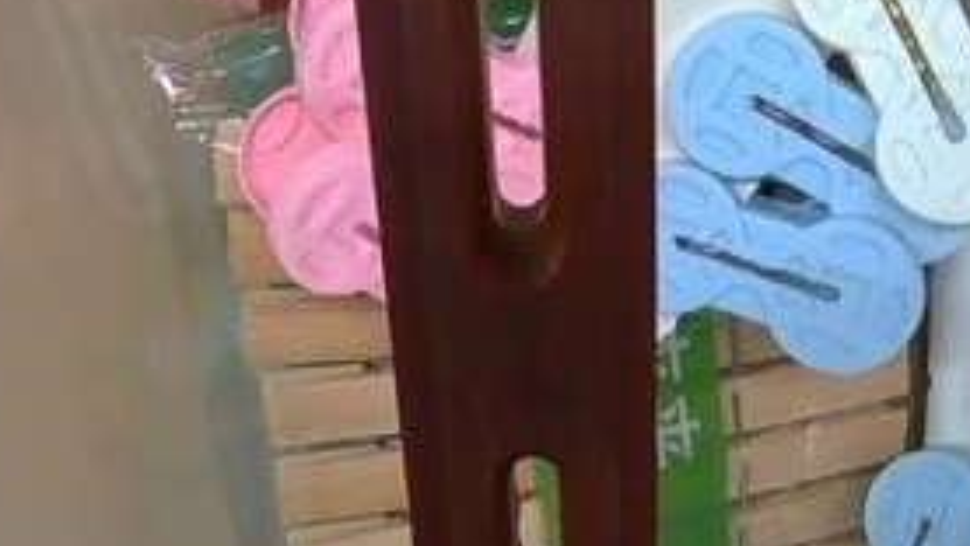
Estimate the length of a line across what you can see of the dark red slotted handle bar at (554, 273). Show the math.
Physical span ≈ 2.0 cm
Endpoints: (386, 275), (652, 272)
Apparent span = sqrt((652 - 386)^2 + (275 - 272)^2) = 266 px
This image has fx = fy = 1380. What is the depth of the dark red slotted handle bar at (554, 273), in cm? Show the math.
Distance from the camera = focal length * physical span / apparent span = 1380 * 2.0 / 266 = 10.4 cm
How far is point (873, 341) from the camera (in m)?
0.215
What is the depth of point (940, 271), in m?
0.245
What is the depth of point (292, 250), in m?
0.213
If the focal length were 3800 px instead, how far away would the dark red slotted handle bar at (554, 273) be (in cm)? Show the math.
Distance from the camera = focal length * physical span / apparent span = 3800 * 2.0 / 266 = 28.6 cm
